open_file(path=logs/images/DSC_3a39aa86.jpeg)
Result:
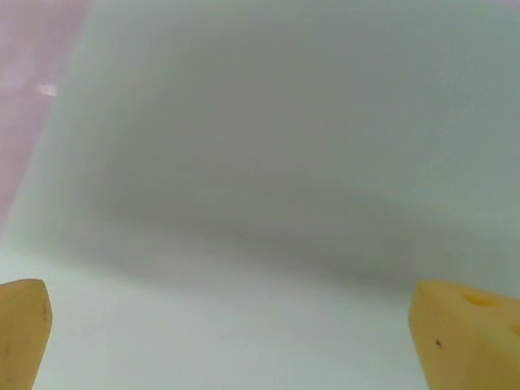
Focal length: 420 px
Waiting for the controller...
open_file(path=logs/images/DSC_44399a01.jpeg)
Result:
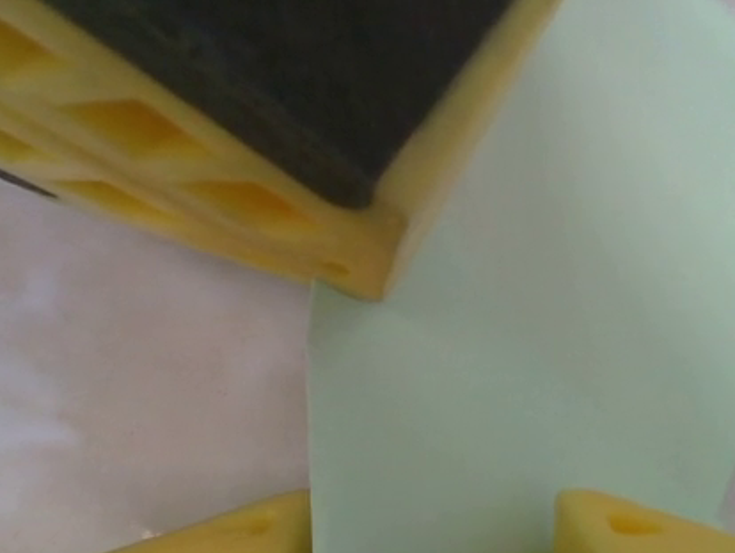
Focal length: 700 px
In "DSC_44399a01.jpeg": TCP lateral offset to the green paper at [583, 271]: 2.5 centimetres to the right
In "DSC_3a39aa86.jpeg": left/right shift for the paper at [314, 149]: 2.2 centimetres to the right
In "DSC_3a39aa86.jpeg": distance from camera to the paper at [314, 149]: 11.2 centimetres
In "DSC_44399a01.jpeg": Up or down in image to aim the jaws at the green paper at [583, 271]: up
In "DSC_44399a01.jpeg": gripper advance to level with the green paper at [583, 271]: 4.4 centimetres
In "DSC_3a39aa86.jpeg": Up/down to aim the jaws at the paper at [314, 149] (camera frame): up
